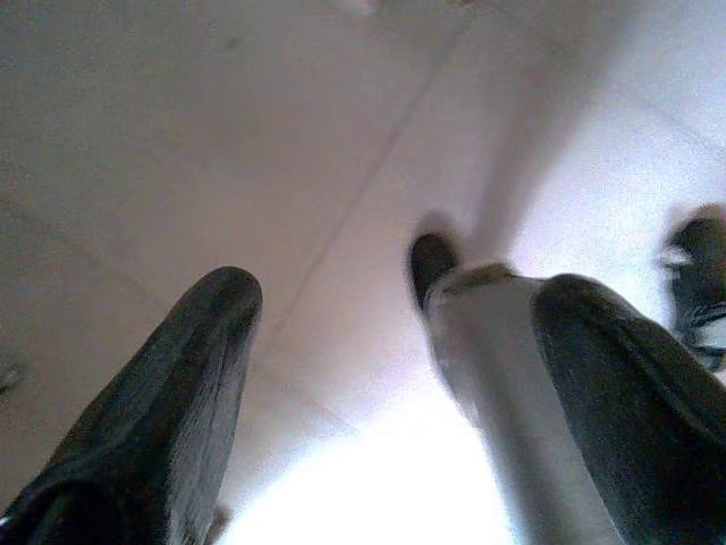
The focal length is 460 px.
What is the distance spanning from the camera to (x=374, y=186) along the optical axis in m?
0.590

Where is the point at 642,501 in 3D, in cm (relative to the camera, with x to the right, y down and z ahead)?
(4.1, 3.4, 6.8)

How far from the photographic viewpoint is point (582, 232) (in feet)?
1.923

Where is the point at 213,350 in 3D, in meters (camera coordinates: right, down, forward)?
(-0.024, 0.013, 0.072)

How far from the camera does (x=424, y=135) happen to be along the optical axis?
57.6 centimetres

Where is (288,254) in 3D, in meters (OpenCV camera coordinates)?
(-0.104, -0.019, 0.612)

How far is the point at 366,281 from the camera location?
0.610 metres

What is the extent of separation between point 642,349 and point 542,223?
1.818 ft

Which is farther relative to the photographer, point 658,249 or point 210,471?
point 658,249

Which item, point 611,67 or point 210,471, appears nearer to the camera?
point 210,471

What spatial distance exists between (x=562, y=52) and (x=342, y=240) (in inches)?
14.14

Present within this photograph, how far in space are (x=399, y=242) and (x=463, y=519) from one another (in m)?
0.412

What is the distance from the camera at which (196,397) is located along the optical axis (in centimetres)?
6.5

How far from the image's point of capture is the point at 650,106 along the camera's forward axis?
0.568 metres

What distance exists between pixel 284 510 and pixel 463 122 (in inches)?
23.64

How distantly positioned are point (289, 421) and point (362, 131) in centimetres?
41.0

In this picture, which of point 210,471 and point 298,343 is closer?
point 210,471

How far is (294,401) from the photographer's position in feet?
2.120

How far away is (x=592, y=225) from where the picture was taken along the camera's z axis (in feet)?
1.916

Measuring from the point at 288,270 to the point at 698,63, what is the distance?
569 millimetres

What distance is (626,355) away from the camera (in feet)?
0.231
